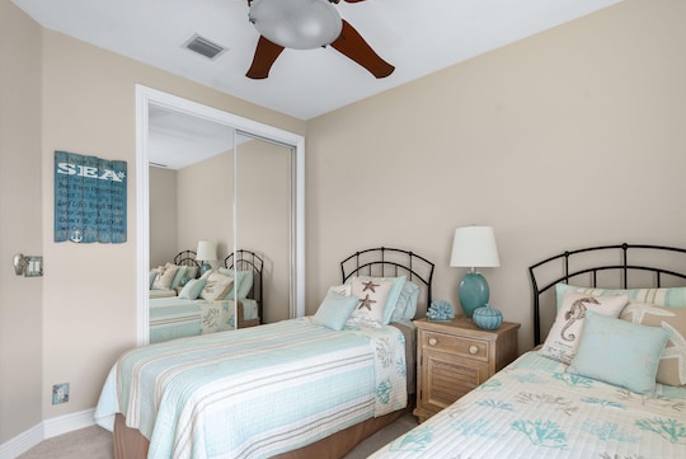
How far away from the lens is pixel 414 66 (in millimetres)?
3009

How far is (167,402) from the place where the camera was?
1663mm

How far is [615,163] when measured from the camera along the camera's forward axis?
7.17 feet

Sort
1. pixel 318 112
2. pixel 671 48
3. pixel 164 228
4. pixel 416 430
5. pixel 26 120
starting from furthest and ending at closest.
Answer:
1. pixel 318 112
2. pixel 164 228
3. pixel 26 120
4. pixel 671 48
5. pixel 416 430

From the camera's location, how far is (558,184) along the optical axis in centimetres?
241

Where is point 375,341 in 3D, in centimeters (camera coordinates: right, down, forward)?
(22, 75, 244)

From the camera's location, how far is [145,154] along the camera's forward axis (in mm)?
3014

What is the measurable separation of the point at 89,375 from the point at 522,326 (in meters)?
3.10

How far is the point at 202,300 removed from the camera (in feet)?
11.2

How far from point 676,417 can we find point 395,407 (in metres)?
1.58

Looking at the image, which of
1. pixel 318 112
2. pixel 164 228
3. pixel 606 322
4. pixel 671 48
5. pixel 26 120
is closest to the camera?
pixel 606 322

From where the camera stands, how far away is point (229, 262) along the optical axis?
3577mm

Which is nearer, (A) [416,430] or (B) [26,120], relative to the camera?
(A) [416,430]

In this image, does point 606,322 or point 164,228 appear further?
point 164,228

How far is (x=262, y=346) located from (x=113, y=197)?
5.41 ft

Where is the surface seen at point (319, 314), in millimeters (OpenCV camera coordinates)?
(-182, 673, 2909)

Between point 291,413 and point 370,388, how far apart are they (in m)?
0.62

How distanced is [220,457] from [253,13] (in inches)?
71.1

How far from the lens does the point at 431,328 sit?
97.8 inches

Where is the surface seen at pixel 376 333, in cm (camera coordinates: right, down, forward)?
(24, 73, 255)

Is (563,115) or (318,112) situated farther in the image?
(318,112)

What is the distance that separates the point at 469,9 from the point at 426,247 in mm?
1730

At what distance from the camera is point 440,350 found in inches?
96.5
